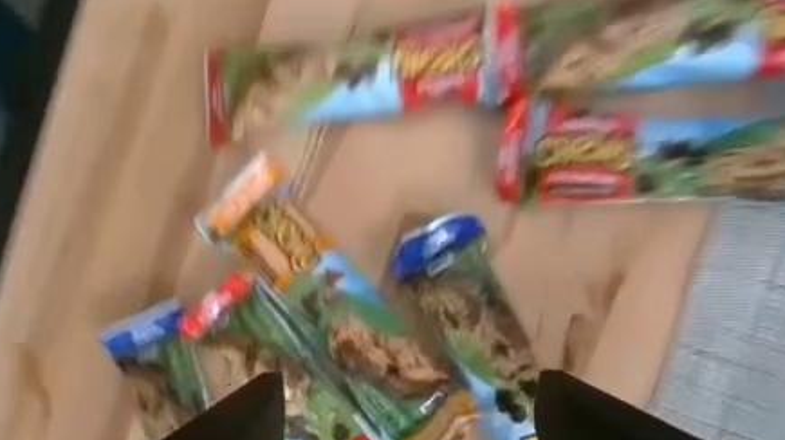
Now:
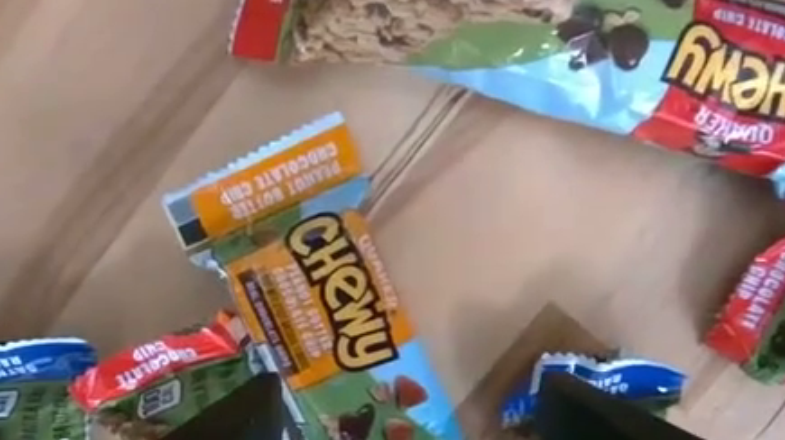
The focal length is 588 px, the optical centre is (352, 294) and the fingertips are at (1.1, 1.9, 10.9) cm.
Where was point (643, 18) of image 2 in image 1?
[371, 53]
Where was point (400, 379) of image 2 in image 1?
[326, 270]
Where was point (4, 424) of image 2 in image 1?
[155, 360]
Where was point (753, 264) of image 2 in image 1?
[500, 146]
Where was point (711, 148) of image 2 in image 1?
[441, 99]
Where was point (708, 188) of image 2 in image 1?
[469, 119]
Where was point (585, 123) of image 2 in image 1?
[377, 114]
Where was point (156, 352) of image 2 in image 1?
[212, 299]
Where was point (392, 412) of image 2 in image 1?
[327, 288]
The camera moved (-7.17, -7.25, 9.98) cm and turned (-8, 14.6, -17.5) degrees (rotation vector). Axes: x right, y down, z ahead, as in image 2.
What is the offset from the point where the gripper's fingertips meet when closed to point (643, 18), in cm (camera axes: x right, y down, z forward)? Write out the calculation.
Match in image 1: (371, 53)
Lens distortion: small
With the camera's turn undone = (371, 53) rotated by (8, -14.6, 17.5) degrees = (309, -56)
Disparity in x = 309 - 643 = -334 px
Pixels from centre = 309 - 352 = -43 px
Depth = (focal length * move right - pixels from centre * move ahead) / disparity = (588 * (-7.17) - (-43) * 9.98) / (-334) = (-4215.96 - (-429.14)) / (-334) = -3786.82 / (-334) = 11.3 cm
Right of the camera = (x - centre x) * depth / focal length = (643 - 352) * 11.3 / 588 = 5.6 cm
Down from the camera = (y - centre y) * depth / focal length = (18 - 294) * 11.3 / 588 = -5.3 cm
Offset = (right, down, depth) - fingertips = (5.6, -5.3, 11.3) - (1.1, 1.9, 10.9) = (4.5, -7.2, 0.4) cm
If I closed now, would that point be between the fingertips? no
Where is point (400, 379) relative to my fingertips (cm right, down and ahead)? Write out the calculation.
Match in image 1: (326, 270)
Lens distortion: small
With the camera's turn undone = (326, 270) rotated by (8, -14.6, 17.5) degrees = (193, 154)
Disparity in y = 154 - 379 = -225 px
Pixels from centre = 154 - 294 = -140 px
Depth = (focal length * move down - pixels from centre * move ahead) / disparity = (588 * (-7.25) - (-140) * 9.98) / (-225) = (-4263 - (-1397.2)) / (-225) = -2865.8 / (-225) = 12.7 cm
Right of the camera = (x - centre x) * depth / focal length = (400 - 352) * 12.7 / 588 = 1.0 cm
Down from the camera = (y - centre y) * depth / focal length = (379 - 294) * 12.7 / 588 = 1.8 cm
Offset = (right, down, depth) - fingertips = (1.0, 1.8, 12.7) - (1.1, 1.9, 10.9) = (-0.1, -0.1, 1.8) cm
If I closed now, would that point be between the fingertips? no
